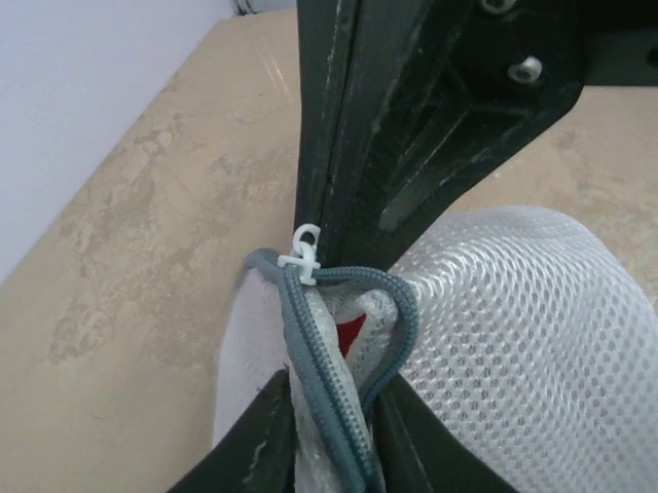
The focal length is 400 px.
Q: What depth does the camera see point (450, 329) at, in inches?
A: Maybe 4.3 inches.
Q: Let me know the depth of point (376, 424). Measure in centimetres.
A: Somewhere near 8.2 centimetres.
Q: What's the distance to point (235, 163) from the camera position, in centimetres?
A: 50.3 centimetres or so.
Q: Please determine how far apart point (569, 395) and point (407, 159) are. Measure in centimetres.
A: Just about 8.8 centimetres.
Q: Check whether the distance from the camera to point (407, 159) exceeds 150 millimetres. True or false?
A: False
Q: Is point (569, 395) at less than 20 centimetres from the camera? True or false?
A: True
